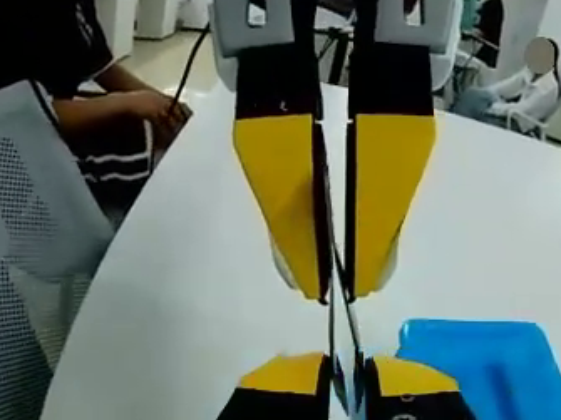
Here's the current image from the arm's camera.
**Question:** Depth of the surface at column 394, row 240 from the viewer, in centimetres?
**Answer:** 8.4 cm

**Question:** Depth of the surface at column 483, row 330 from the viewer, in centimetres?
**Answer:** 21.4 cm

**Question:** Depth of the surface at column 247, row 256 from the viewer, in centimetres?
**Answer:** 31.8 cm

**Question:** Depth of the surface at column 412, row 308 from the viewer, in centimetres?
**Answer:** 28.8 cm

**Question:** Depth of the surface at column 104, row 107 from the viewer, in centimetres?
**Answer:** 66.6 cm

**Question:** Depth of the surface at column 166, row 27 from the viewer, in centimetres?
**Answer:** 371.5 cm

